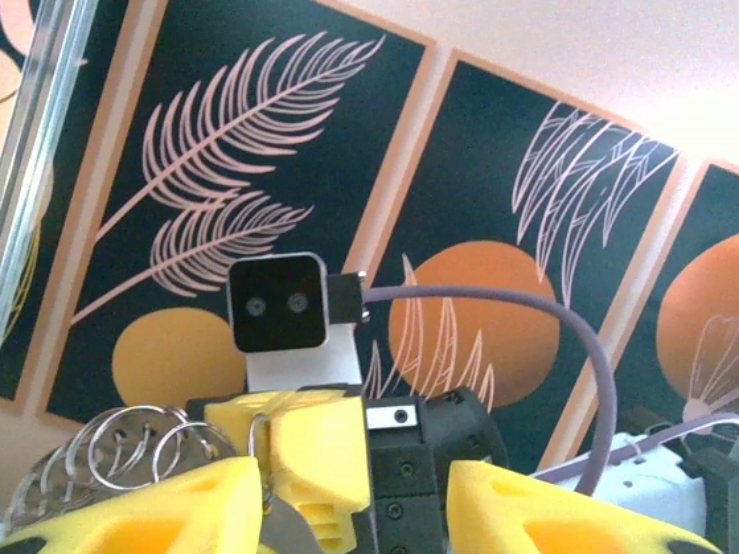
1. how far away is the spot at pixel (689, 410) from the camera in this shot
733 mm
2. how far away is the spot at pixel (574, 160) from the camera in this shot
675 mm
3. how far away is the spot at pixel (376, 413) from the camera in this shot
223 mm
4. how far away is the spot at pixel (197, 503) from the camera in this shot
71 mm
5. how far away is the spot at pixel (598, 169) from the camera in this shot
678 mm
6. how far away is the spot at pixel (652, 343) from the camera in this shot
716 mm
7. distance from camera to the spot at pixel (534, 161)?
672 mm
